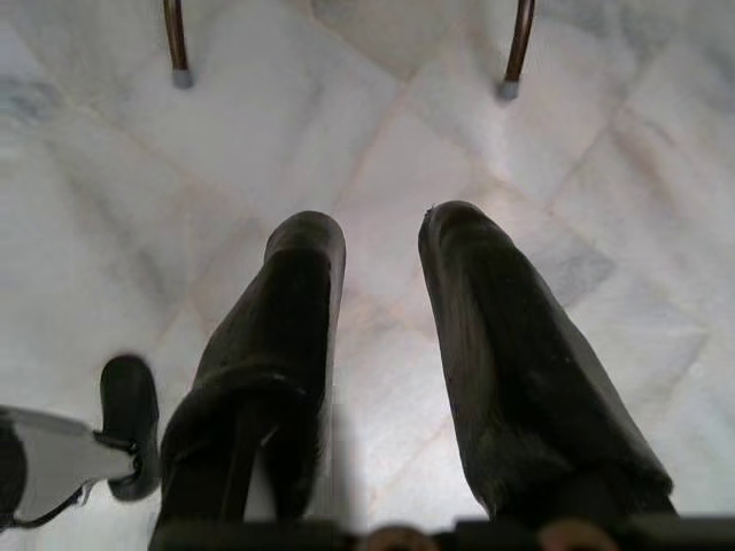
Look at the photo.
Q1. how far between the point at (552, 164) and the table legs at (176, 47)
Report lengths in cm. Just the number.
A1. 53.3

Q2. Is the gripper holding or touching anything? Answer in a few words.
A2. Nothing, it's empty

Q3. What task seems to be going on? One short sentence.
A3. No clear task is visible; the open gripper is just pointed down at the floor.

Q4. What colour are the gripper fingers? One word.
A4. Black

